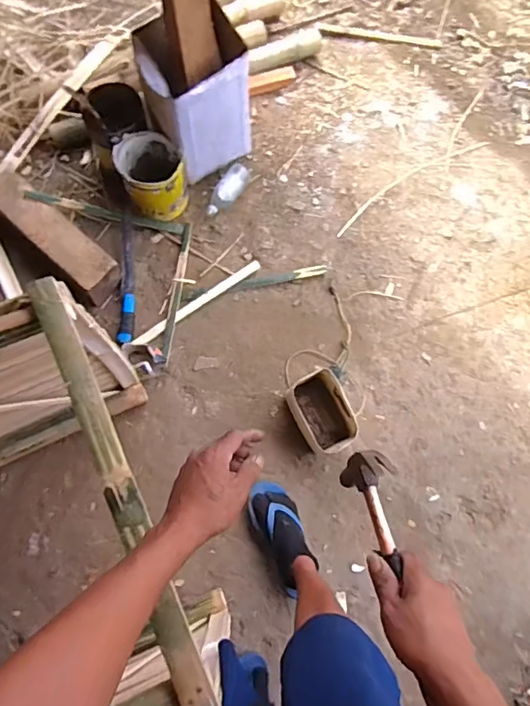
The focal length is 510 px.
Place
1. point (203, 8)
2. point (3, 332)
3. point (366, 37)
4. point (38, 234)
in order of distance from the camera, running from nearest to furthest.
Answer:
point (3, 332) → point (203, 8) → point (38, 234) → point (366, 37)

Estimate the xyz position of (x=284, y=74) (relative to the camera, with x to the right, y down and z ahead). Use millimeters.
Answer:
(62, -886, 1615)

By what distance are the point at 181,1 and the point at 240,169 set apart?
0.50 meters

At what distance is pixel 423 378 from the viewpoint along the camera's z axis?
139.7 centimetres

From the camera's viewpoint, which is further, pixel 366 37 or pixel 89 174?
pixel 366 37

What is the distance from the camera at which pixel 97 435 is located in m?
0.67

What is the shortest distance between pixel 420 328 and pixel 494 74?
1007 millimetres

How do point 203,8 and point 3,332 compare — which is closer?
point 3,332

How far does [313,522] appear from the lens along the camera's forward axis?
1308 mm

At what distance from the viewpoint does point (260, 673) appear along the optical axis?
45.49 inches

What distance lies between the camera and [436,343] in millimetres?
1437

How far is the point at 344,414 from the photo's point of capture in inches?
50.04

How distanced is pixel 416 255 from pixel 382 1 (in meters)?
1.05

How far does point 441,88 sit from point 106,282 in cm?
130.8

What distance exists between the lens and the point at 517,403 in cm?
140.1

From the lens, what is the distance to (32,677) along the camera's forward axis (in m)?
0.34

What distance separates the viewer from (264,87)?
5.302 feet

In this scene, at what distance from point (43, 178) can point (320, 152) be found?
841 millimetres

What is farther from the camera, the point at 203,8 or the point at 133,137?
the point at 133,137

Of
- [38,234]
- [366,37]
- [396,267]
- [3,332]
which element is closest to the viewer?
[3,332]

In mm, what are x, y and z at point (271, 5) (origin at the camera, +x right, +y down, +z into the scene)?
(22, -1146, 1674)

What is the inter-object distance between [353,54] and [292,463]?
139.4cm

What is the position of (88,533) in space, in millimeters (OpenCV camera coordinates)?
(-440, 451, 1270)
